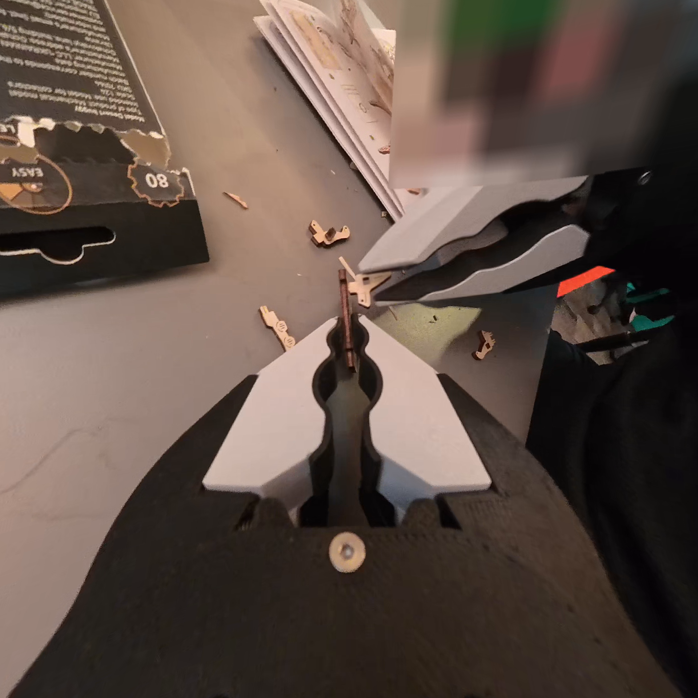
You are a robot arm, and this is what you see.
depth at pixel column 664, row 616:
16.4 cm
the black cardboard box at column 94, row 226 depth value:
10.2 cm
the open instruction booklet at column 332, row 75 distance from viewpoint:
19.1 cm
